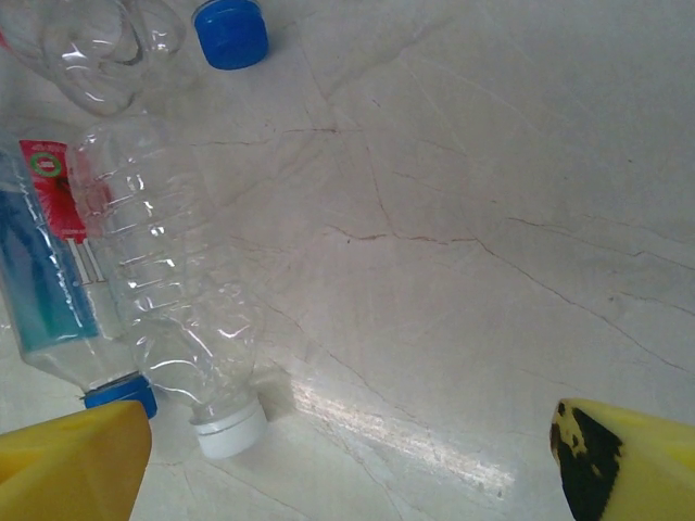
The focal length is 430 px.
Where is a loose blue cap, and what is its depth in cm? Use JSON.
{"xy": [230, 30], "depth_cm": 18.2}
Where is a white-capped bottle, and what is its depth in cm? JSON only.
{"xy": [174, 293], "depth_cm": 18.5}
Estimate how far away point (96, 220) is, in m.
0.184
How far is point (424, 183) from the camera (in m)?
0.188
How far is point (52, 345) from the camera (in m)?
0.196
